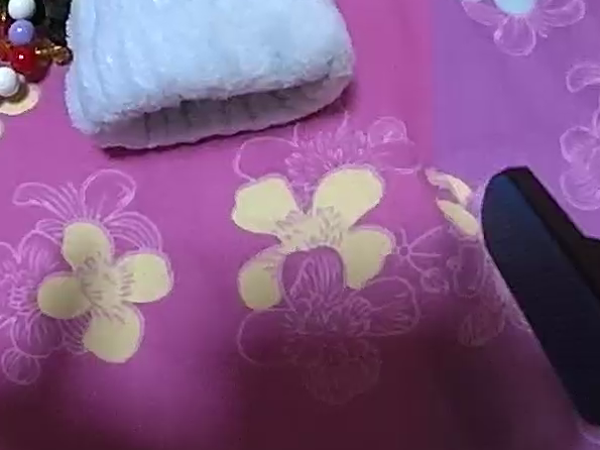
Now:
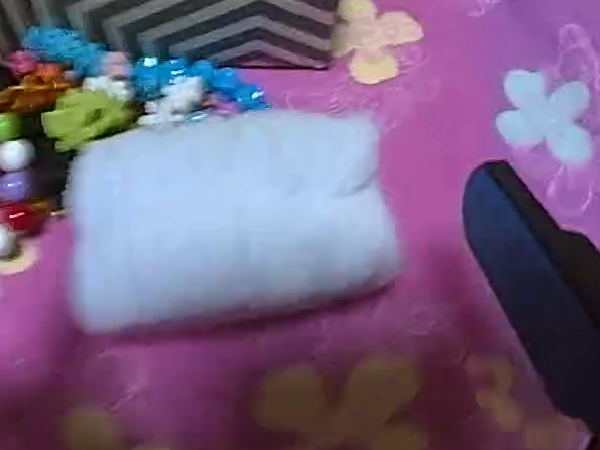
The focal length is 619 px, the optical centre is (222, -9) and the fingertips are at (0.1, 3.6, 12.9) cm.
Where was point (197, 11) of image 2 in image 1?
out of view
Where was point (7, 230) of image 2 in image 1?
[14, 71]
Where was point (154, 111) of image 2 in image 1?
out of view
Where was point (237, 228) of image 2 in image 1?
[210, 23]
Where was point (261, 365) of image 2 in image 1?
[240, 176]
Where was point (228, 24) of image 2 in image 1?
out of view
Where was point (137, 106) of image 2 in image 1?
out of view
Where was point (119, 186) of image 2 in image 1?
[112, 0]
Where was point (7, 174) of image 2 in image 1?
[16, 21]
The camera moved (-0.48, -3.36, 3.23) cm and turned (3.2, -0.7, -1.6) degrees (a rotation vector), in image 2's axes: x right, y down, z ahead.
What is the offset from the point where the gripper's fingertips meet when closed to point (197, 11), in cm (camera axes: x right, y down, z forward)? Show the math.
Same point in image 1: out of view, so can't triangulate
Depth ≈ 19.1 cm
Right of the camera = (x - centre x) × depth / focal length = (197 - 222) × 19.1 / 619 = -0.8 cm
Down from the camera = (y - centre y) × depth / focal length = (11 - (-9)) × 19.1 / 619 = 0.6 cm
From the fingertips = (right, down, depth) - fingertips = (-0.8, 0.6, 19.1) - (0.1, 3.6, 12.9) = (-0.9, -3.0, 6.2) cm
Would the fingertips close on that exact spot? no
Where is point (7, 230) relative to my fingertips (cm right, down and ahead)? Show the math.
Same point in image 1: (14, 71)
Lens distortion: too large to triangulate
Depth ≈ 16.3 cm
Right of the camera ≈ -6.3 cm
Down from the camera ≈ 7.0 cm
From the fingertips = (right, down, depth) - fingertips = (-6.3, 7.0, 16.3) - (0.1, 3.6, 12.9) = (-6.4, 3.4, 3.4) cm
Would the fingertips close on that exact spot? no
